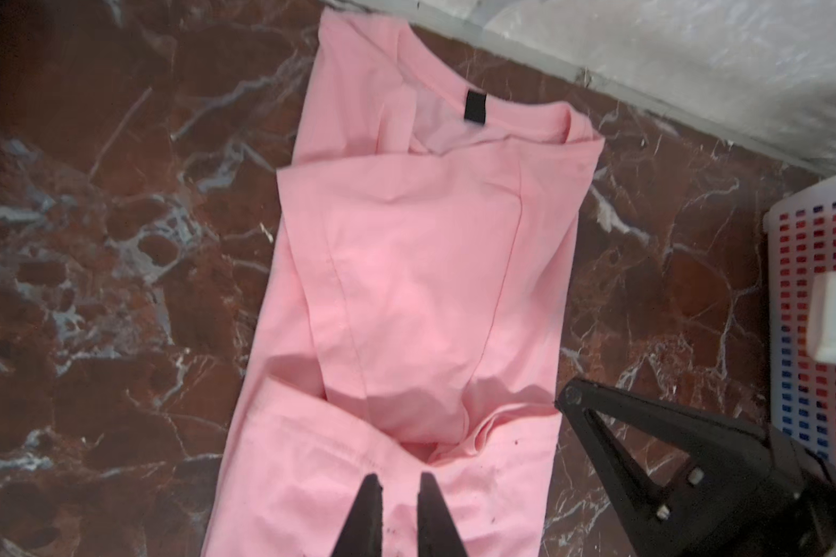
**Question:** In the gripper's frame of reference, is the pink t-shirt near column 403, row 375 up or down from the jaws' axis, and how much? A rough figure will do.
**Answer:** 0.07 m down

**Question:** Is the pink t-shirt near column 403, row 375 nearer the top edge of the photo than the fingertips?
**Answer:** Yes

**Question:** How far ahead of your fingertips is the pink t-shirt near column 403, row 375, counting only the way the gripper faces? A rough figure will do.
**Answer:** Approx. 0.13 m

